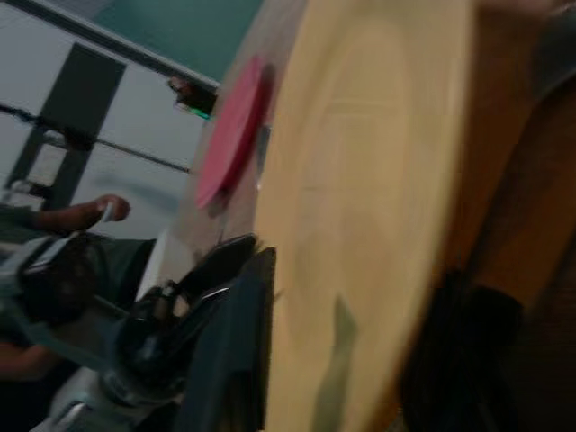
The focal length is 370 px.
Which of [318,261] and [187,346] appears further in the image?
[187,346]

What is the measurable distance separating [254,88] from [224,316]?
1.186ft

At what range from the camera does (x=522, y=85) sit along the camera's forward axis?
92 mm

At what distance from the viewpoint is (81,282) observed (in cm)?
22.4

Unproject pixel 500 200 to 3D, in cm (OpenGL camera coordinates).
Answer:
(6.2, 0.3, -10.5)

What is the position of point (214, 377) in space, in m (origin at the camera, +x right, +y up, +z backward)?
(-0.013, -0.030, -0.065)

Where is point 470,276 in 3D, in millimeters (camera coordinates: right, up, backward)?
(52, -19, -104)

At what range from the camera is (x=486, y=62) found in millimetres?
88

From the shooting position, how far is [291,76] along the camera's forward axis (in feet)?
0.743

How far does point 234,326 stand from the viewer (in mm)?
72

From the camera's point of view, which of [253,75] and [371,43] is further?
[253,75]

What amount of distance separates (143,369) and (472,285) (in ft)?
0.643

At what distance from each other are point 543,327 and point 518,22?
7.7 centimetres

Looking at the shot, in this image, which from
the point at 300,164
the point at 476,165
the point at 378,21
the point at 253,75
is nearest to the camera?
the point at 476,165

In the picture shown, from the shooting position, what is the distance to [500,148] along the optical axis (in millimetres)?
88

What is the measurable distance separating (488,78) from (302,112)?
138 millimetres

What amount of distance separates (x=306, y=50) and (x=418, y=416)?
193 mm

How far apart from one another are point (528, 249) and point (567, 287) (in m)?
0.012

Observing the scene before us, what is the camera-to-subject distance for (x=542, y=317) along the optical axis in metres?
0.091

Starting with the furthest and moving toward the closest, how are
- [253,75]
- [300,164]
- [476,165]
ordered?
[253,75] → [300,164] → [476,165]

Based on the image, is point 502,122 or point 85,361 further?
point 85,361

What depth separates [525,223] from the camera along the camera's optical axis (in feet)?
0.330

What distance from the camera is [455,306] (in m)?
0.078
